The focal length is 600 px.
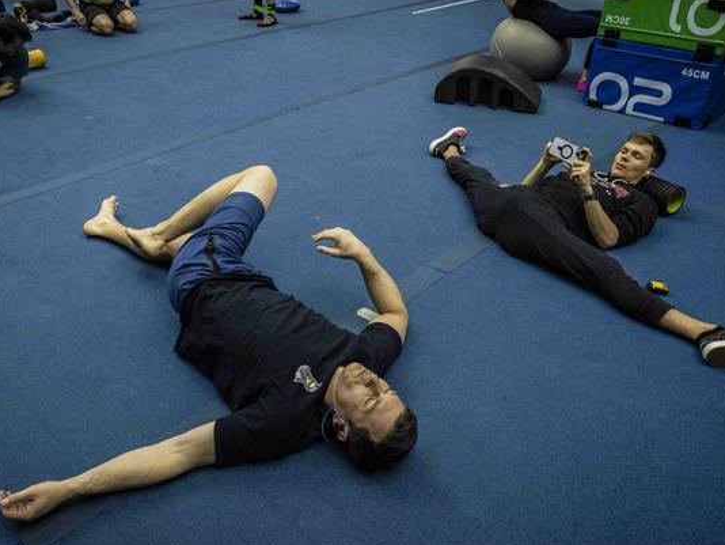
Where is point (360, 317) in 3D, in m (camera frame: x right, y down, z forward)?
(-0.01, 0.17, 2.28)

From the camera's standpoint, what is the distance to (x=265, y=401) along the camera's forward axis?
1.69 meters

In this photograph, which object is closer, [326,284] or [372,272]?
[372,272]

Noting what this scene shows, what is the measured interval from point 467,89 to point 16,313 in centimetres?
321

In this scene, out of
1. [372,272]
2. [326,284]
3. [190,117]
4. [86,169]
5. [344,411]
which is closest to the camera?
[344,411]

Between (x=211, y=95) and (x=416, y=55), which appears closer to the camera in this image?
(x=211, y=95)

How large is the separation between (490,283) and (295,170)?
1378 millimetres

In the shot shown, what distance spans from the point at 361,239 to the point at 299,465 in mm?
1221

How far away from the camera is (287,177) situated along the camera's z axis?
128 inches

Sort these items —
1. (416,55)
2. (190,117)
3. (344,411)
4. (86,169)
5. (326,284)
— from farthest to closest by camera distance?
(416,55) > (190,117) > (86,169) > (326,284) > (344,411)

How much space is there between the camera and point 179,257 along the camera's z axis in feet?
7.06

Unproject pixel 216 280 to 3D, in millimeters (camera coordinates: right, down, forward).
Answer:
(-474, 26, 1997)

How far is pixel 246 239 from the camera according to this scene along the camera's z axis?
2.19 m

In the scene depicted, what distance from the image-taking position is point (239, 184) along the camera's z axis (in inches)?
93.5

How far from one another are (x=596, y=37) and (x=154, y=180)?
3162 millimetres

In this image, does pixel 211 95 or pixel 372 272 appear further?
pixel 211 95

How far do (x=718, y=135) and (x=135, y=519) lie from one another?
163 inches

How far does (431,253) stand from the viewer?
2.65m

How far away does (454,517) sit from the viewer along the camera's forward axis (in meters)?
1.61

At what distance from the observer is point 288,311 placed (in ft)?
6.17

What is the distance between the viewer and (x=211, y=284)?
1.98 metres

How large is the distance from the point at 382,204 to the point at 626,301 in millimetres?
1267

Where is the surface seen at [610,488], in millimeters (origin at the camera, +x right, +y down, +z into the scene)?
(692, 603, 1663)
